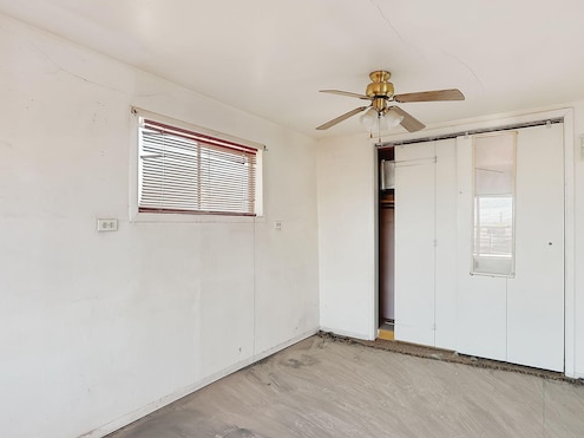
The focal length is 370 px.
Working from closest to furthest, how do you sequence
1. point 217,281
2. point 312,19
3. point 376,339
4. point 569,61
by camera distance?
point 312,19 → point 569,61 → point 217,281 → point 376,339

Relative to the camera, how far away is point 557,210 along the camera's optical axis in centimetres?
325

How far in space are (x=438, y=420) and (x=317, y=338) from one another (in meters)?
1.99

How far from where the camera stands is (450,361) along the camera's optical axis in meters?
3.57

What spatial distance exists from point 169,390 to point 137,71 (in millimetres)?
2356

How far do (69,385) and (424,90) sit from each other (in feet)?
10.6

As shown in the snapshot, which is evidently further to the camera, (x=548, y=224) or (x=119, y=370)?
(x=548, y=224)

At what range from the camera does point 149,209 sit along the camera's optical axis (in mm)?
2691

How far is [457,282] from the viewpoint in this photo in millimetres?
3776

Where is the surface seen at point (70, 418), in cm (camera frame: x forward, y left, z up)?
(220, 132, -119)

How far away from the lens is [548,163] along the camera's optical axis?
331 centimetres

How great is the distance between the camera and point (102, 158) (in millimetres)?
2400

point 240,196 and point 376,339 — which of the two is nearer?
point 240,196

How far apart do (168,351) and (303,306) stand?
1883 mm

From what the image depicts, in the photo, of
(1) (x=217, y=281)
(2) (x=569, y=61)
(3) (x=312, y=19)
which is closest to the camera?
(3) (x=312, y=19)

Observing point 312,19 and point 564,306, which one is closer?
point 312,19

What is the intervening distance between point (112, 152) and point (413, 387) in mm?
2934

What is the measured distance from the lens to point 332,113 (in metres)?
3.57

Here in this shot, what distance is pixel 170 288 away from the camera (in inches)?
110

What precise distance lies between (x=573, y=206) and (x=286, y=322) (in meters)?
2.94

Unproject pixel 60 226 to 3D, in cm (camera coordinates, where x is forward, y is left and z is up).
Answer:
(218, 136, -4)

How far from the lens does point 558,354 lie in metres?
3.24

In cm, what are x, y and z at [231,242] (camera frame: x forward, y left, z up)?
(335, 55, -22)
